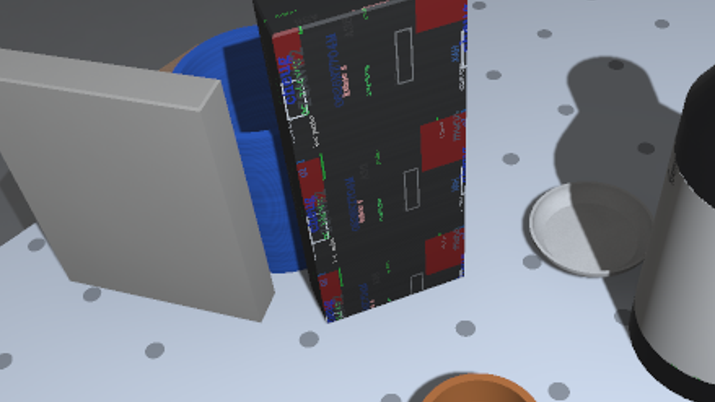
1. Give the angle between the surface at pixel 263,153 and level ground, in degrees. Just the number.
89
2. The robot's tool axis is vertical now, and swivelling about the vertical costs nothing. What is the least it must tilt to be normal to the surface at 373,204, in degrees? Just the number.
90
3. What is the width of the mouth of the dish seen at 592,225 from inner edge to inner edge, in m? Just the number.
0.050
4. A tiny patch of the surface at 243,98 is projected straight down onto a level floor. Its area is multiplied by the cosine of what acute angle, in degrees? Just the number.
88
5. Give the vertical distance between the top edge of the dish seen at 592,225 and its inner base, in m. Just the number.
0.008
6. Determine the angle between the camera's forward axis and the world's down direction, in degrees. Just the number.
44
